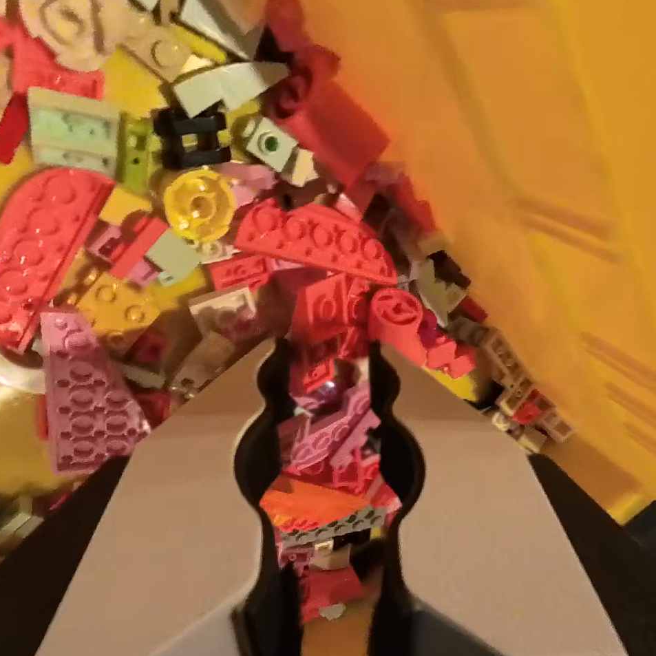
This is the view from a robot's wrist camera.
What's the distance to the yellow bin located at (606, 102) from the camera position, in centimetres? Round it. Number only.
8
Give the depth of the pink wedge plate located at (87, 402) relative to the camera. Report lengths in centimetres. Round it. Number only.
14
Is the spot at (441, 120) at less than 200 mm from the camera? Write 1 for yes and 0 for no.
1
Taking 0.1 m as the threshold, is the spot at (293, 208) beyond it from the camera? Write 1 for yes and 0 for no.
1
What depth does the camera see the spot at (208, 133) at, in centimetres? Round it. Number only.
13
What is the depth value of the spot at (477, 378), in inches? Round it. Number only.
8
